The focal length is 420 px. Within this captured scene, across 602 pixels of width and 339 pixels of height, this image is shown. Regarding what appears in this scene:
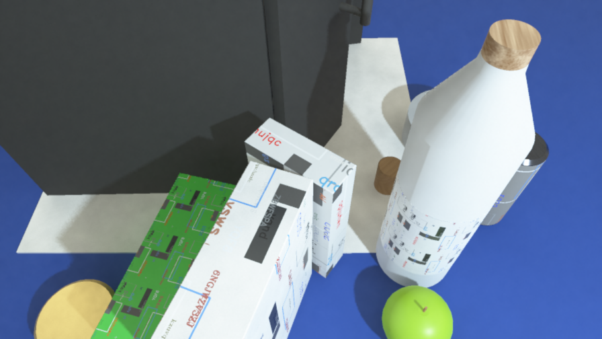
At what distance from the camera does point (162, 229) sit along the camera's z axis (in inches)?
16.37

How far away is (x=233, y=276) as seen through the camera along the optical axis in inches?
11.41

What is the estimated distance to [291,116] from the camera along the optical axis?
45.8 centimetres

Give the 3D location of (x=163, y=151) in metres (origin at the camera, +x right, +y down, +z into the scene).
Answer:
(-0.161, -0.022, 0.489)

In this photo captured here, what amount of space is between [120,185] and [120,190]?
0.012m

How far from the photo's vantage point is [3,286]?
49.1 centimetres

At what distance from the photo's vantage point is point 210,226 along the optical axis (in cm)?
41.7

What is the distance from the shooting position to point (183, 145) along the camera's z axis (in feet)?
1.582

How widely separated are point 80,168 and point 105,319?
224 mm

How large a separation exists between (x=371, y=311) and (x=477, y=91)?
0.287 metres

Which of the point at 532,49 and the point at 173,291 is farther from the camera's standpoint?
the point at 173,291

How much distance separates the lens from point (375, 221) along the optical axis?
1.745 ft

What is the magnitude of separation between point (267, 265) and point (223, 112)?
0.662ft

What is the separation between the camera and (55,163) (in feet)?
1.661

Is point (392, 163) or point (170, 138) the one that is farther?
point (392, 163)

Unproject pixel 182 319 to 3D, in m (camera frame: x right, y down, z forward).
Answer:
(-0.077, 0.098, 0.273)

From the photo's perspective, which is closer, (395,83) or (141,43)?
(141,43)
